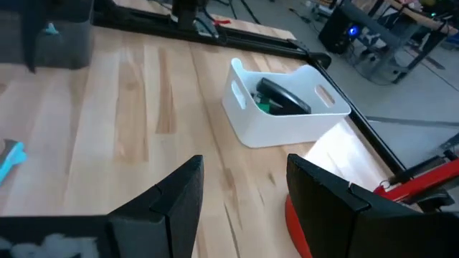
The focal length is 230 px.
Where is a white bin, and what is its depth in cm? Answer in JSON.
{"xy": [263, 130], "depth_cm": 34.3}
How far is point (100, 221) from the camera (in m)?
0.035
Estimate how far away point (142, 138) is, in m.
0.324
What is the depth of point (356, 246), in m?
0.065
